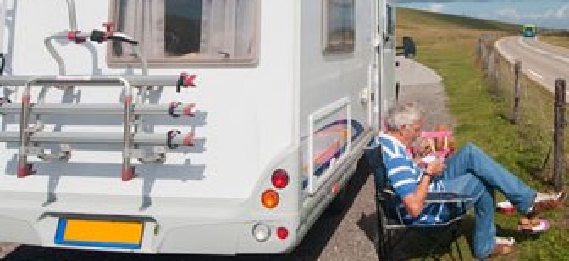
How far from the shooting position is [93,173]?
4304mm

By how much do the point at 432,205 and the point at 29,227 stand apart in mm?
2825

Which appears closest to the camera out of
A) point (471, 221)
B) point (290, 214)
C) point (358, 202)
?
point (290, 214)

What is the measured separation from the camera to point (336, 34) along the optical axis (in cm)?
497

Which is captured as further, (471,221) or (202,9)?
(471,221)

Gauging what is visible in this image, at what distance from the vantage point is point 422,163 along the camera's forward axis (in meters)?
4.92

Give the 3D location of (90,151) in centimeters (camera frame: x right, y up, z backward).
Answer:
(-130, -14, -430)

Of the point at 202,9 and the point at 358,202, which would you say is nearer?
the point at 202,9

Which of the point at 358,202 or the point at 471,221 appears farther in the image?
the point at 358,202

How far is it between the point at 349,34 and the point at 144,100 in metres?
2.19

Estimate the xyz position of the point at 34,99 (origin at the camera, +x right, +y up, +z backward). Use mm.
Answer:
(-1731, 238, -4476)

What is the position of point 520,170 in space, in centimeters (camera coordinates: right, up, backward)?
(301, -52, -677)

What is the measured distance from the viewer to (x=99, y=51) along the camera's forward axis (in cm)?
439

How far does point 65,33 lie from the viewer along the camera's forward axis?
4.40 m

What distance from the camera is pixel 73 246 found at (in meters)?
4.25

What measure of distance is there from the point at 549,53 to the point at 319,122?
36.8 meters

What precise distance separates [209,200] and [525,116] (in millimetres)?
7857

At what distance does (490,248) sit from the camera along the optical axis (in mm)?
4492

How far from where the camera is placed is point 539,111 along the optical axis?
1024cm

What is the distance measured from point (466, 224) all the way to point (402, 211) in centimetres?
157

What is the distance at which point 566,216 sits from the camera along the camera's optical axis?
503 cm

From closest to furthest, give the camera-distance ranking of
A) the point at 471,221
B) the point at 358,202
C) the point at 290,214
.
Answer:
the point at 290,214 → the point at 471,221 → the point at 358,202

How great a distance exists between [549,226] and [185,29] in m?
3.60
